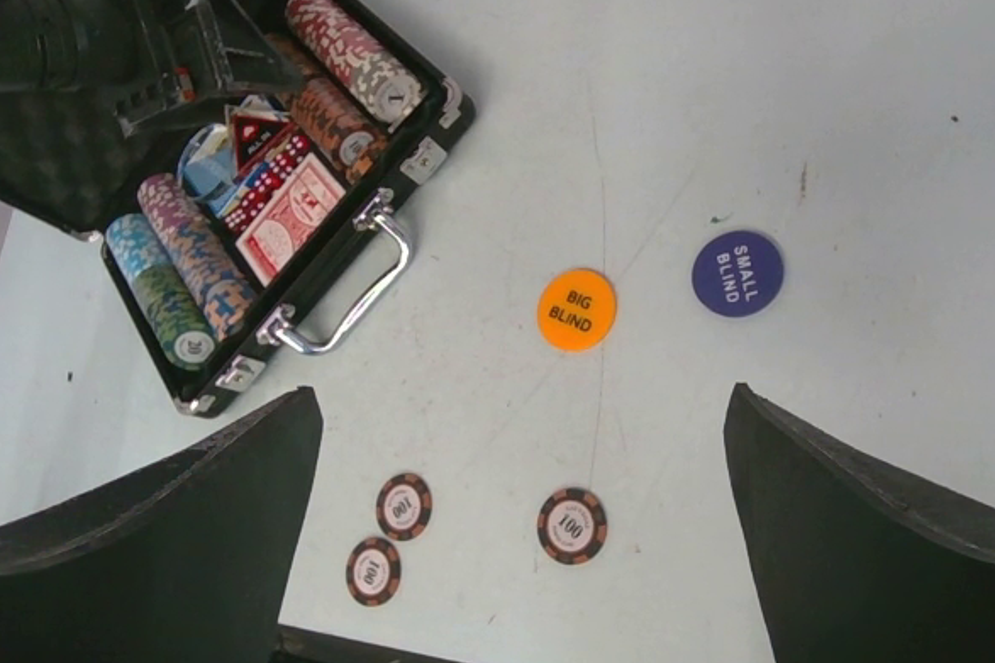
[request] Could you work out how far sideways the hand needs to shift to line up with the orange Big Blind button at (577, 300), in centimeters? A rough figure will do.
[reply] 3 cm right, approximately.
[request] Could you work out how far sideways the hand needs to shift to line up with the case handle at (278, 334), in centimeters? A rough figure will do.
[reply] 17 cm left, approximately.
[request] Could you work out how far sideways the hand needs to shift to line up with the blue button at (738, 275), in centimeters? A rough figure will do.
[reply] 11 cm right, approximately.
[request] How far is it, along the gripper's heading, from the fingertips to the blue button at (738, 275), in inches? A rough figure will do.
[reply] Approximately 7 in.
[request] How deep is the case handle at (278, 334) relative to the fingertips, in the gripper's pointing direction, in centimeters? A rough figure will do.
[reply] Around 23 cm forward.
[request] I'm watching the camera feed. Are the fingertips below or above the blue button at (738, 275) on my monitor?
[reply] The fingertips appear below the blue button at (738, 275) in the image.
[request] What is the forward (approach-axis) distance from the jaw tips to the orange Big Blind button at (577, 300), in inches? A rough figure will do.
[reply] Approx. 8 in.
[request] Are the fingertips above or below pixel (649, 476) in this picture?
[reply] The fingertips appear above pixel (649, 476) in the picture.
